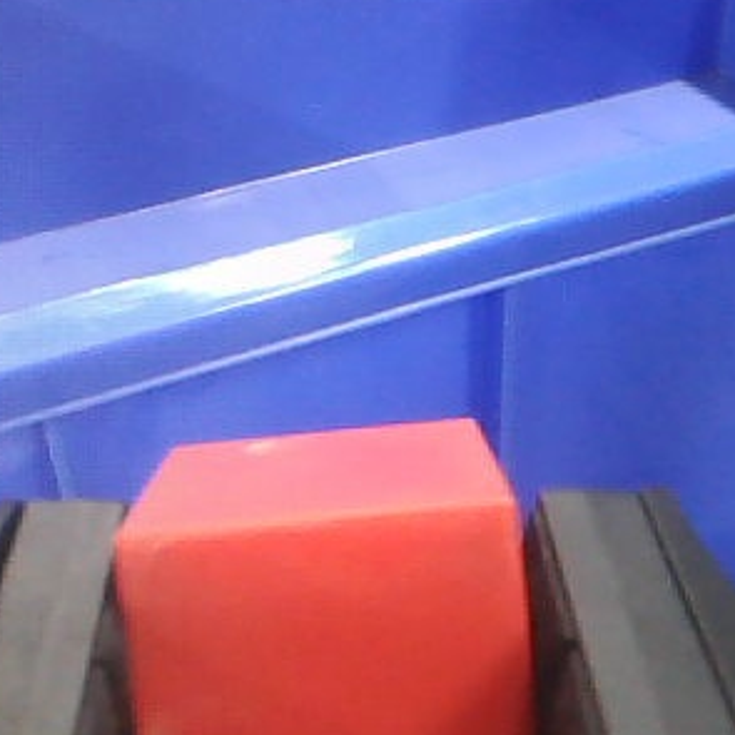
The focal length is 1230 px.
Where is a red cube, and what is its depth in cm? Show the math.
Location: (325, 671)
Edge pixels: (131, 691), (530, 656)
Size in pixels = √((530 - 131)² + (691 - 656)²) = 401 px
Actual size ≈ 3.4 cm
Depth = focal length × actual size / size in pixels = 1230 × 3.4 / 401 = 10.4 cm
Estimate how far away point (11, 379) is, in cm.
22.2
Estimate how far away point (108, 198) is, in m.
0.582
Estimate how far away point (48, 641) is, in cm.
9.3
